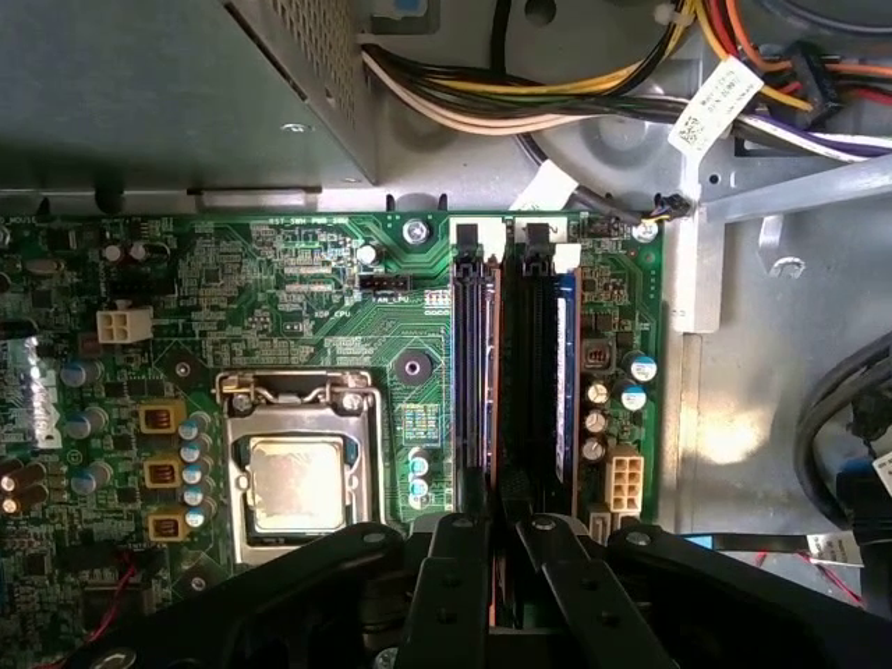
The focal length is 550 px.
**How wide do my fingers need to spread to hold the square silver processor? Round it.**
roughly 0.03 m

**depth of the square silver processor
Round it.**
roughly 0.18 m

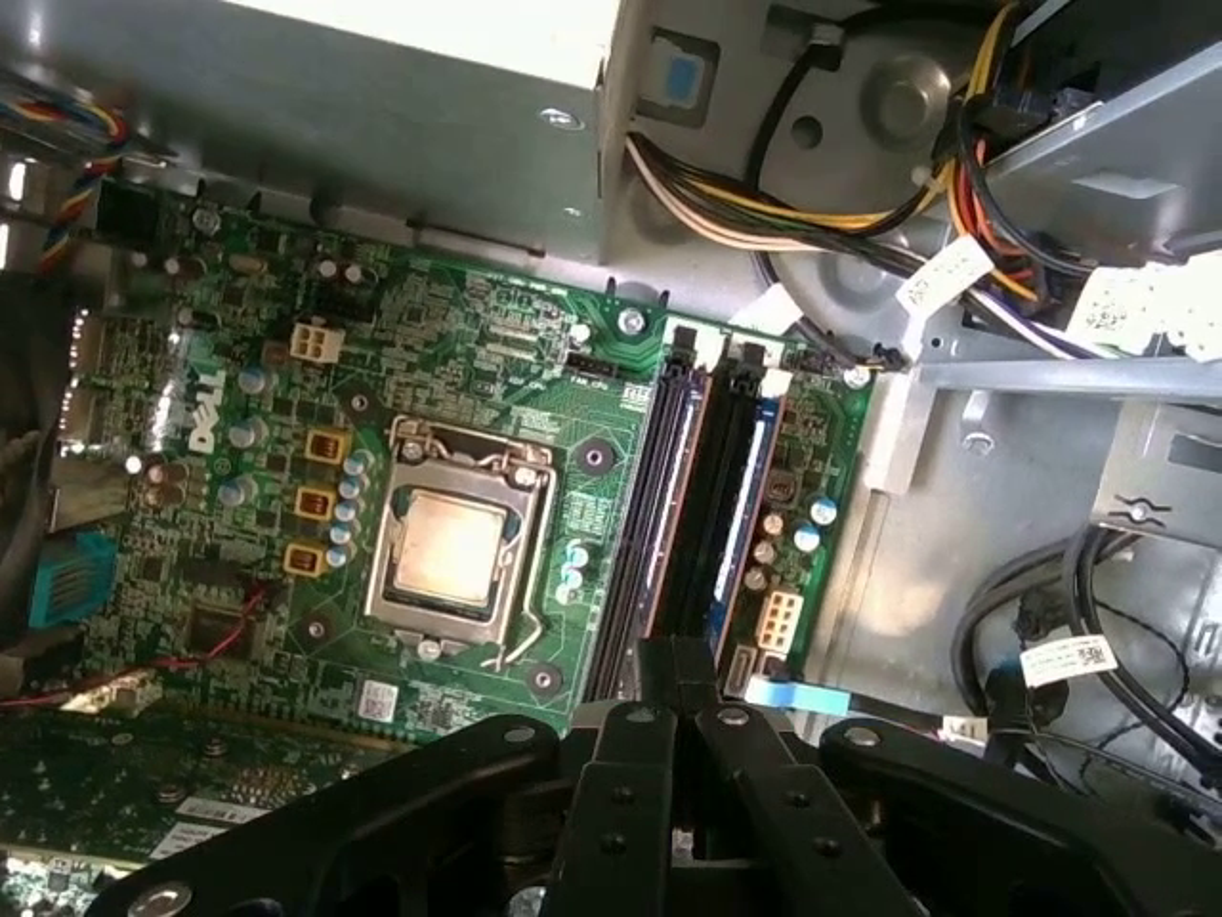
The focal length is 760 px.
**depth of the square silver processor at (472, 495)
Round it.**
roughly 0.23 m

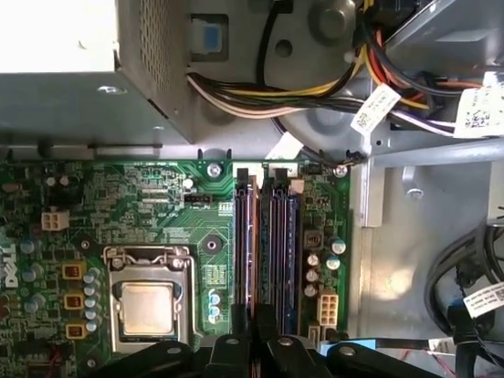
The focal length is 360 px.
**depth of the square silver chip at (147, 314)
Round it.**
roughly 0.21 m

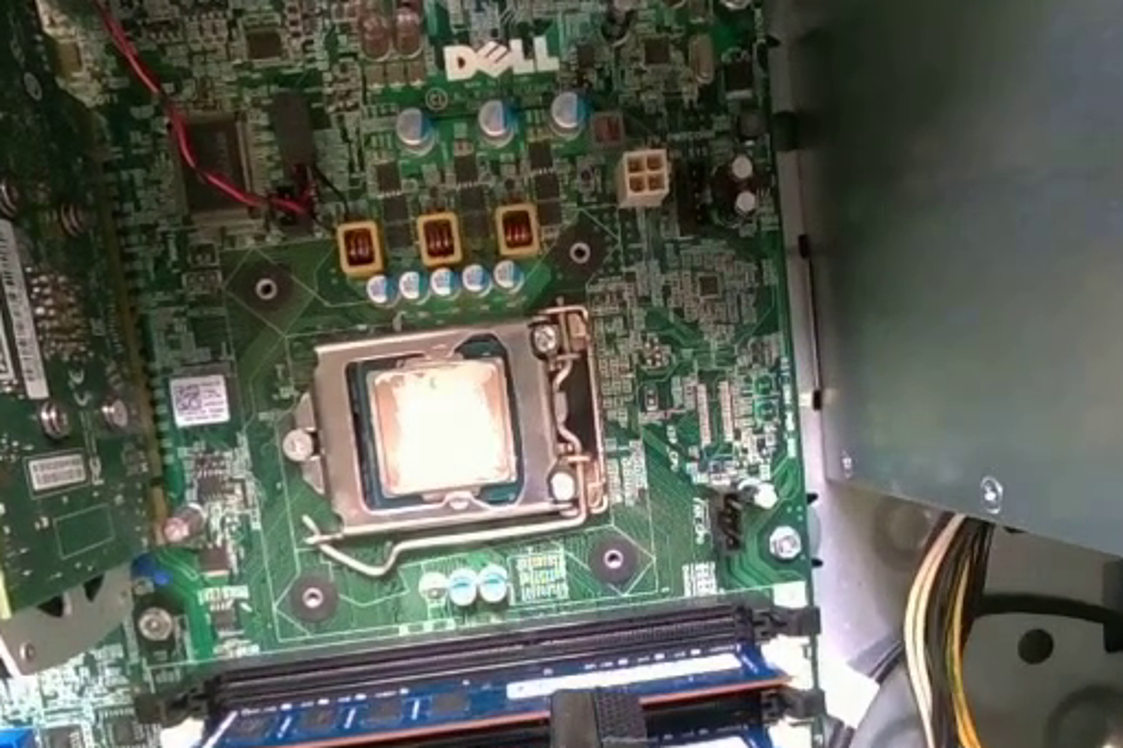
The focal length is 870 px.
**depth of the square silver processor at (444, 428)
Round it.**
roughly 0.21 m

